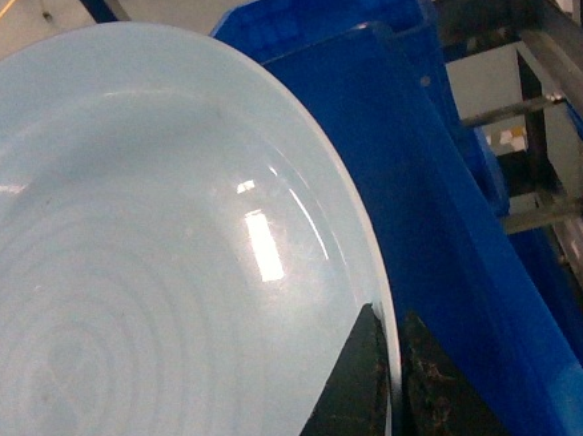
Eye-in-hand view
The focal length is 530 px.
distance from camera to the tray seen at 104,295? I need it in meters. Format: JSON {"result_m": 0.141}
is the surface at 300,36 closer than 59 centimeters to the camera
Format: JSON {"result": false}
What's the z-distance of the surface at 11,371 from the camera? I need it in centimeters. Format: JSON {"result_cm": 14.8}
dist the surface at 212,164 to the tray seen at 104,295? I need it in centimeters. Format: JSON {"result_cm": 4.4}
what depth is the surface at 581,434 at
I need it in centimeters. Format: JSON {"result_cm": 16.1}
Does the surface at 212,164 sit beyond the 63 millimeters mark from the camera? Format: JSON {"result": true}
